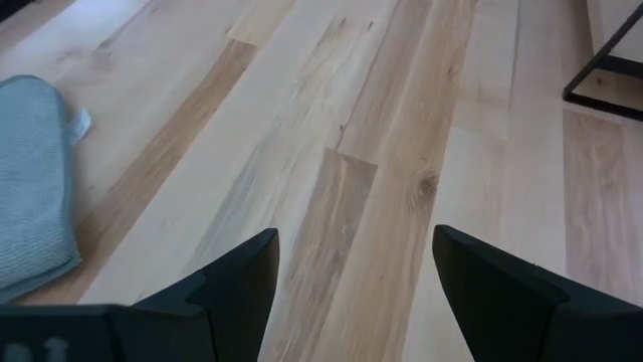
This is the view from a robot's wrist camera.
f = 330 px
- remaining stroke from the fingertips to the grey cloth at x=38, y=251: 5 cm
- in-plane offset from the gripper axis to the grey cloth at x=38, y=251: Left by 16 cm, down by 4 cm
